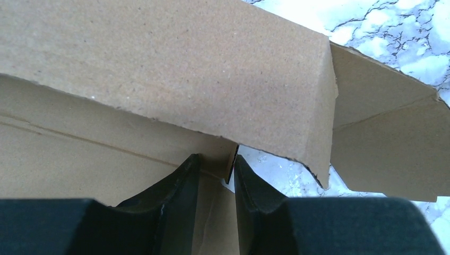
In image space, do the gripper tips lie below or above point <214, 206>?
above

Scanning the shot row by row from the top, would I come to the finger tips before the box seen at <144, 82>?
no

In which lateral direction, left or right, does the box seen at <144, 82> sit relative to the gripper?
left

